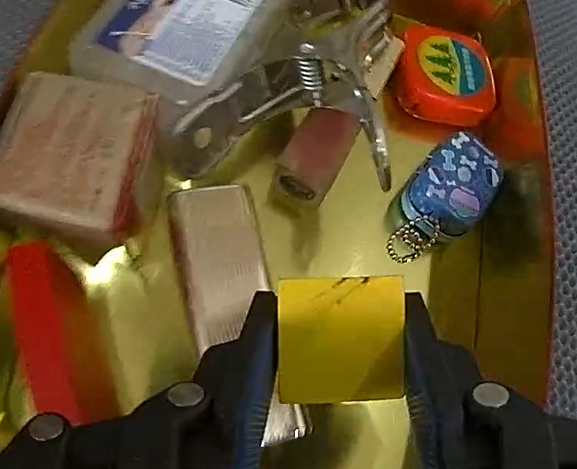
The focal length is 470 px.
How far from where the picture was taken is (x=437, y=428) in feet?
0.249

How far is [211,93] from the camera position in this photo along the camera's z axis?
155 mm

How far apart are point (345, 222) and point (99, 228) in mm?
95

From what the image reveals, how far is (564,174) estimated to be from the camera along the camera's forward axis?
0.204m

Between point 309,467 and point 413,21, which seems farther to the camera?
point 413,21

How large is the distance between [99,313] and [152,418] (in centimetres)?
9.5

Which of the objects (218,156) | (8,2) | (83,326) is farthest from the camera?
(8,2)

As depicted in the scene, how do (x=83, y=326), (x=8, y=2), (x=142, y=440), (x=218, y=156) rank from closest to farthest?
(x=142, y=440) < (x=83, y=326) < (x=218, y=156) < (x=8, y=2)

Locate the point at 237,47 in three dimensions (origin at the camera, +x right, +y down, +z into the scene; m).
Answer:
(-0.020, -0.068, 0.162)

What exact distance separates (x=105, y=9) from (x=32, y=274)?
101 millimetres

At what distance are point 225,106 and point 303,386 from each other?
0.315ft

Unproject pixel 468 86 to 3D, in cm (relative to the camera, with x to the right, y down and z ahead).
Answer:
(7.8, -6.4, 18.7)

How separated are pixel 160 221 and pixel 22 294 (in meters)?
0.063

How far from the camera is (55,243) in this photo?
0.139 metres

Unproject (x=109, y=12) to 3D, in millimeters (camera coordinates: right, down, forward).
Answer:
(-70, -81, 155)

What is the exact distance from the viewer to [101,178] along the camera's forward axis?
0.416ft

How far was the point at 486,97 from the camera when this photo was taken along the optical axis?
187mm

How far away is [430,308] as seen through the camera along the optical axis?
173mm

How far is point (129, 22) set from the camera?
0.505 feet

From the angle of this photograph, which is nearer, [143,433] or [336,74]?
[143,433]

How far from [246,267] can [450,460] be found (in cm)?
9.3

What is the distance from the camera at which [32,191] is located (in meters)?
0.122

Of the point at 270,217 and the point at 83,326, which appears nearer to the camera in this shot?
the point at 83,326
